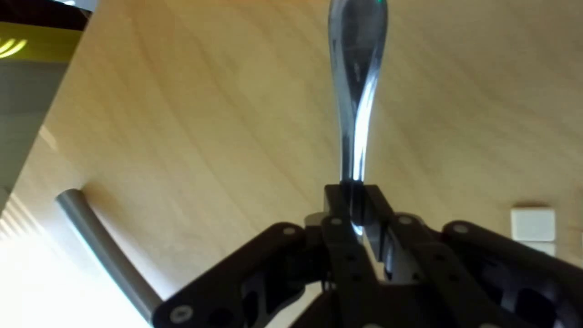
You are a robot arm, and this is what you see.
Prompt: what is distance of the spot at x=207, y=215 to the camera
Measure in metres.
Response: Roughly 0.278 m from the viewpoint.

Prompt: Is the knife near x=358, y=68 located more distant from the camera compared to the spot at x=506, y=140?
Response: Nope.

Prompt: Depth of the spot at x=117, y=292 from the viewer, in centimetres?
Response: Estimated at 36.0 cm.

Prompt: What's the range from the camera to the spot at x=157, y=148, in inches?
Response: Estimated at 10.9 in.

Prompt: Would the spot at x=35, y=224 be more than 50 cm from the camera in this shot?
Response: Nope.

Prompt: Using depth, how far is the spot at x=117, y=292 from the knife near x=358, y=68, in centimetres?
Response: It's about 35.3 cm.

